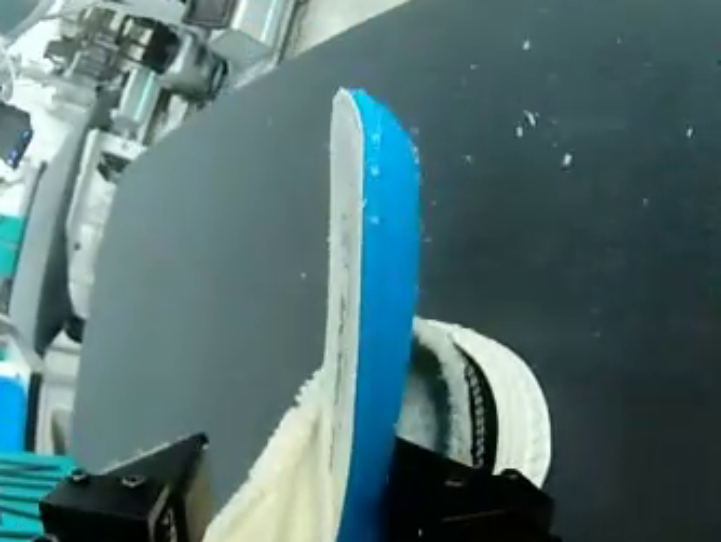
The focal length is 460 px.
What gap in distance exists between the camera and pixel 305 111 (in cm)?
27.5

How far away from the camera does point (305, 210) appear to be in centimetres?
25.0

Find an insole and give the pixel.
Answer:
(365, 355)

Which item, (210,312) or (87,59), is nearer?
(210,312)

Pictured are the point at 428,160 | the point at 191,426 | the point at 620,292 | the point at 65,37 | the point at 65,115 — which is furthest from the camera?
the point at 65,115

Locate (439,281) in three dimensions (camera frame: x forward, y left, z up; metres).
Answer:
(0.181, -0.032, -0.004)

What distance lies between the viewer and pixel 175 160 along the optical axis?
16.34 inches

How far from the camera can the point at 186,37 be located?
6.311 ft

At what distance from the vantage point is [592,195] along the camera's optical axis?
144mm

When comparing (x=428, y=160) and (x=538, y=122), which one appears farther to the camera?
(x=428, y=160)

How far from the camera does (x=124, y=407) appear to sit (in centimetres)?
37.1

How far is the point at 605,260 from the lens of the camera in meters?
0.137

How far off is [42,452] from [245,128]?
116.0 cm

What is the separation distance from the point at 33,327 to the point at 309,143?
1052 millimetres

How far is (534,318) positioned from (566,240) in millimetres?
29

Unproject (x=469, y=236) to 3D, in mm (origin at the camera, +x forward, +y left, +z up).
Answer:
(176, -43, 14)

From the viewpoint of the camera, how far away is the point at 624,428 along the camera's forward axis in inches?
4.70

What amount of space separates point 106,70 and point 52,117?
2.908 feet
